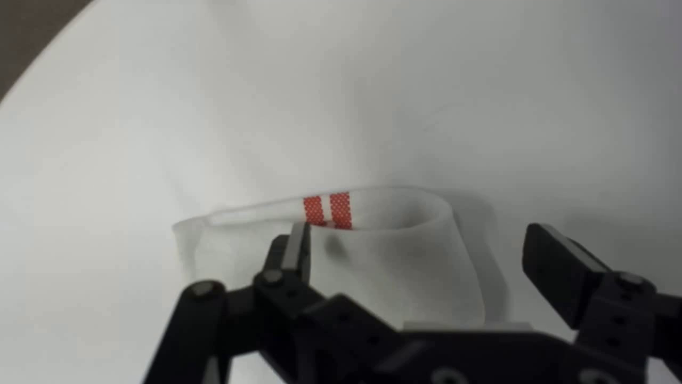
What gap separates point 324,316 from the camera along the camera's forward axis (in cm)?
9.1

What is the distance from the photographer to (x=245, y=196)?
8.58 inches

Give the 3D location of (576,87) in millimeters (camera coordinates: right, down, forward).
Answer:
(107, -49, 179)

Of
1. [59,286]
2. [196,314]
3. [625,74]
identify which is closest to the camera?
[196,314]

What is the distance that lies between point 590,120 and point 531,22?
5.3cm

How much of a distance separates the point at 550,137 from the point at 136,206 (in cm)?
22.7

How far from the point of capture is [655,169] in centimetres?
18.2

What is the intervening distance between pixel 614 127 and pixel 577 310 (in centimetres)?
9.9

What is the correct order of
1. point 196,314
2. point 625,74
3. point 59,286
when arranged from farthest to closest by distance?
point 59,286, point 625,74, point 196,314

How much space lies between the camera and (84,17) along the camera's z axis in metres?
0.210

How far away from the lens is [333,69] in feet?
0.638

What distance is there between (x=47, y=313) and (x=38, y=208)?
74 millimetres

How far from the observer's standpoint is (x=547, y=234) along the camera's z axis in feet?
0.481

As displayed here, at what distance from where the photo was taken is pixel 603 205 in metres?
0.190

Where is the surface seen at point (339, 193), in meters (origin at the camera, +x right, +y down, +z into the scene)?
(-0.002, 0.000, 0.205)

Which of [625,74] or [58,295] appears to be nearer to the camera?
[625,74]

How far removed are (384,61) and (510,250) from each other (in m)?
0.116

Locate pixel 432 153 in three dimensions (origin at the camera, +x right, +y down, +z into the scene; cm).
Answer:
(4.5, -2.0, 19.6)

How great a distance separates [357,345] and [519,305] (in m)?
0.157

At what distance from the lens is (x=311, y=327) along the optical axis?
9.2 centimetres

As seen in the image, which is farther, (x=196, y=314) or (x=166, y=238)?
(x=166, y=238)

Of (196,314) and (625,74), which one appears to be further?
(625,74)

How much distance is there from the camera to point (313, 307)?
95 mm
